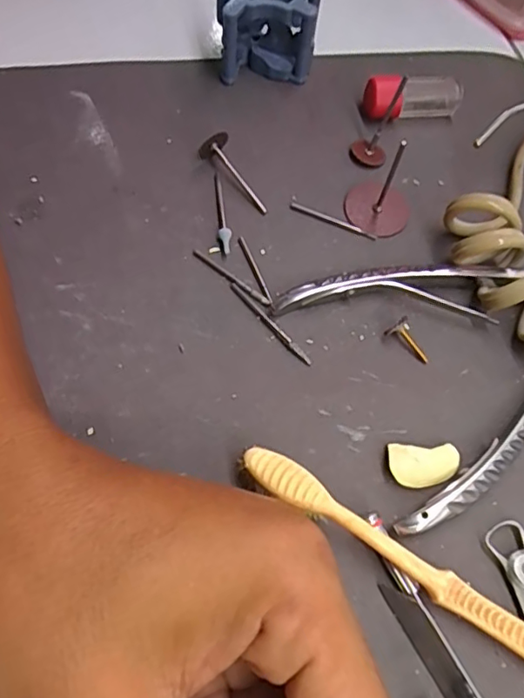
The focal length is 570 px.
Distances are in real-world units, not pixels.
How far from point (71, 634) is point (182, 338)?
131 millimetres

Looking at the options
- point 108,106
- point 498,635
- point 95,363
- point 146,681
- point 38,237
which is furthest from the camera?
point 108,106

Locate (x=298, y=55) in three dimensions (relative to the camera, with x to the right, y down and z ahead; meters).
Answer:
(0.019, -0.158, 0.304)

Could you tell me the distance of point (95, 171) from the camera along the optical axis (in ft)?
0.91

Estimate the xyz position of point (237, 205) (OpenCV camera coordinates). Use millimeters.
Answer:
(-12, -68, 271)

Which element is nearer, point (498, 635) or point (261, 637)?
point (261, 637)

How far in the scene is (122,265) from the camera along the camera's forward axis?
0.844 ft

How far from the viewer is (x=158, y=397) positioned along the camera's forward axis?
0.739 feet

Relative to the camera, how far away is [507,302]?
0.24m

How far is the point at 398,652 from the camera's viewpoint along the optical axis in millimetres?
197

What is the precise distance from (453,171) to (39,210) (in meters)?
0.21

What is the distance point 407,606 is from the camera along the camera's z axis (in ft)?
0.65

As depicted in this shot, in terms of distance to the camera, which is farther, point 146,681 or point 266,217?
point 266,217

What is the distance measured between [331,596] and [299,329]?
12.8 cm

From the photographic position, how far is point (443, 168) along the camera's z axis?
294 millimetres

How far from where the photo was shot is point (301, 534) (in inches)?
5.67

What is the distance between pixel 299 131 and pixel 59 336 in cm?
16.5

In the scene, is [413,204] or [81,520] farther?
[413,204]

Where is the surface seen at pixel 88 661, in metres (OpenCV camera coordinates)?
(-0.038, 0.068, 0.126)

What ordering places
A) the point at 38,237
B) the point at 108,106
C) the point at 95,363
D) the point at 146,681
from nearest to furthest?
the point at 146,681 → the point at 95,363 → the point at 38,237 → the point at 108,106

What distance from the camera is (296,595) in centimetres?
13.6

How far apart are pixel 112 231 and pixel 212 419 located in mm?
105

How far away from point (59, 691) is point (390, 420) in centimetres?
14.7
